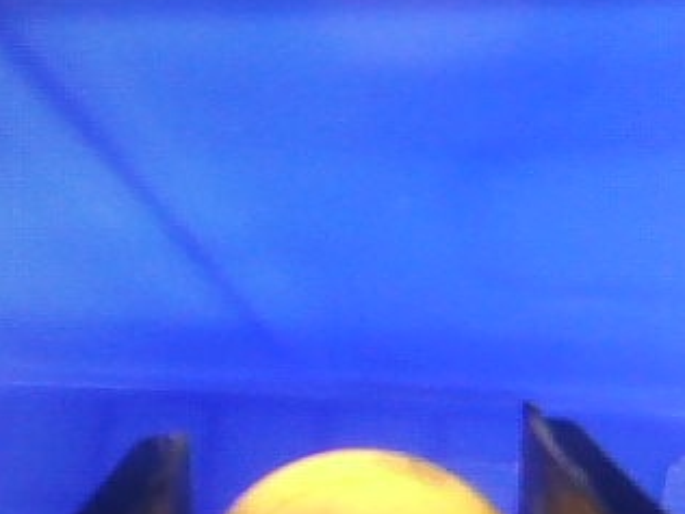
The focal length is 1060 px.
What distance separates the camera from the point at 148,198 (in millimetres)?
117

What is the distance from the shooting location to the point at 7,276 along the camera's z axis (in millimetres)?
148

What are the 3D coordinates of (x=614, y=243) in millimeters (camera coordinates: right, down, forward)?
(29, -1, 113)

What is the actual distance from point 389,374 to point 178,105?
8.7 centimetres

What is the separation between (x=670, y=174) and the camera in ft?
0.322

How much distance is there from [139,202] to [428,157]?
0.036m

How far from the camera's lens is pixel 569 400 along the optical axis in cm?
17.6

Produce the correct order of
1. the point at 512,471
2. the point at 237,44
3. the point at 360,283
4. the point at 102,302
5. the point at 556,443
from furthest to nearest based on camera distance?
the point at 512,471
the point at 102,302
the point at 360,283
the point at 556,443
the point at 237,44

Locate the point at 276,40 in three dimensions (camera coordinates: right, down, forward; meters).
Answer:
(-0.005, -0.017, 0.084)

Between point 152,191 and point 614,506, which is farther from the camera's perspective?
point 152,191

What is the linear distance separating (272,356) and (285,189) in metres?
0.065

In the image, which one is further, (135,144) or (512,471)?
(512,471)

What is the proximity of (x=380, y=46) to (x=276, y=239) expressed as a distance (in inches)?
1.71

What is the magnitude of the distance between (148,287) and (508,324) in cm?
4.9

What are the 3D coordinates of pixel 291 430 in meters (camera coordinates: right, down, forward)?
(-0.009, 0.030, 0.186)

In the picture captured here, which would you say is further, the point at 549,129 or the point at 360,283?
the point at 360,283

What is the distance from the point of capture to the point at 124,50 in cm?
8.8

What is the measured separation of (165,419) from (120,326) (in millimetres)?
35

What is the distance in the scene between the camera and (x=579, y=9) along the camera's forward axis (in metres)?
0.076

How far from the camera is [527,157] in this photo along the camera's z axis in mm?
98

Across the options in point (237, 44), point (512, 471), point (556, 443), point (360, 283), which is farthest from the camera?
point (512, 471)

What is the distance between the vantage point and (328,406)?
18.6 cm

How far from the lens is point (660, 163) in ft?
0.316
